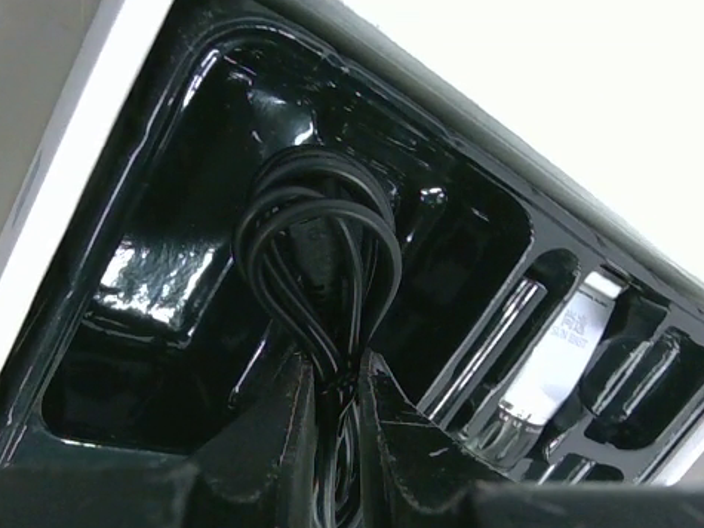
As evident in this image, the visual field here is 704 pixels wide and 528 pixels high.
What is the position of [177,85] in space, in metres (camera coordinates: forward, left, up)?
(0.098, 0.030, 0.030)

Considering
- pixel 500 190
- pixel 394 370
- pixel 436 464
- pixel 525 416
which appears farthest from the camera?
pixel 525 416

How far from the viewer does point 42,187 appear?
0.301ft

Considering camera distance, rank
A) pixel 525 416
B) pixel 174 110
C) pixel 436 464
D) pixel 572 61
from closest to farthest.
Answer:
pixel 436 464 → pixel 174 110 → pixel 572 61 → pixel 525 416

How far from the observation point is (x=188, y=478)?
0.112ft

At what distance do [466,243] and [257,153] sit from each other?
66 millimetres

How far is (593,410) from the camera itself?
24.7 centimetres

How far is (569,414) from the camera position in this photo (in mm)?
217

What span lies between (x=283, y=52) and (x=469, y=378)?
0.373 feet

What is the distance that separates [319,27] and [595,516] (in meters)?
0.099

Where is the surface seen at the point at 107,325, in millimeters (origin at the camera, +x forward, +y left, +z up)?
(157, 68, -17)

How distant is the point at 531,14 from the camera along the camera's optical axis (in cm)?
11.3

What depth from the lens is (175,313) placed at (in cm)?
16.6

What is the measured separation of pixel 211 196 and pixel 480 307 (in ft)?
0.267

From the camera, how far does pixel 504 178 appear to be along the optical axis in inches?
5.69

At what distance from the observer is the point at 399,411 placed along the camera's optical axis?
99 millimetres

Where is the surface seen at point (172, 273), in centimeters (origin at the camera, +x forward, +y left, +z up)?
(16.1, 5.1, -0.3)

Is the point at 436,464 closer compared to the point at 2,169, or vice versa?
the point at 436,464

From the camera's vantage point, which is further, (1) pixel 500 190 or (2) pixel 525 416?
(2) pixel 525 416

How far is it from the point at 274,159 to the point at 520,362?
103 mm

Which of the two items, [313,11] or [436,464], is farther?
[313,11]

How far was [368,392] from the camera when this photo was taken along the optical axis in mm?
109
